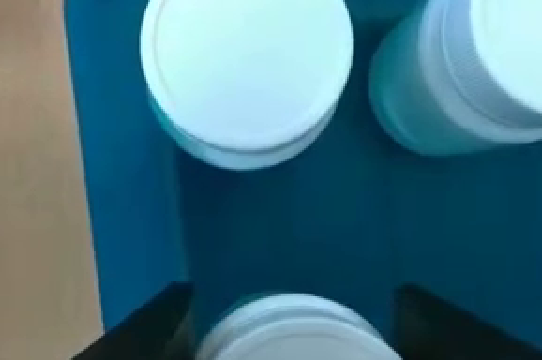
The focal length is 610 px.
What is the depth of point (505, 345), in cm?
7.9
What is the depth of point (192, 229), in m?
0.175
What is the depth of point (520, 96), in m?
0.105
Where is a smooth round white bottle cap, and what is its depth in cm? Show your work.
Position in the image: (246, 29)
Edges: (141, 45), (351, 45)
Apparent span = 351 - 141 = 210 px
Physical span ≈ 3.5 cm
Distance = focal length × physical span / apparent span = 610 × 3.5 / 210 = 10.2 cm
